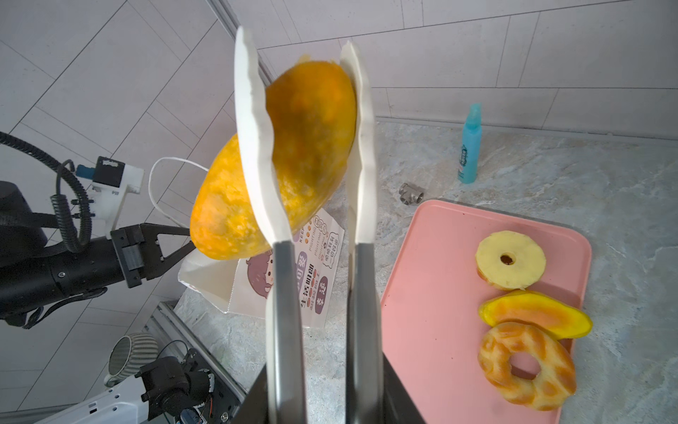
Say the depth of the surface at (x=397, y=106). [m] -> Depth: 0.627 m.
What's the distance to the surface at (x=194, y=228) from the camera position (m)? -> It's 0.134 m away.
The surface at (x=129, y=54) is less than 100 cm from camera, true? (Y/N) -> Y.
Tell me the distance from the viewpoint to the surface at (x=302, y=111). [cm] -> The camera is 9.7 cm from the surface at (x=302, y=111).
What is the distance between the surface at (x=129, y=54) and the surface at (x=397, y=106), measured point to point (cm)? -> The distance is about 63.5 cm.
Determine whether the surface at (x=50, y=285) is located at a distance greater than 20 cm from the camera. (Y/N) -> Y.
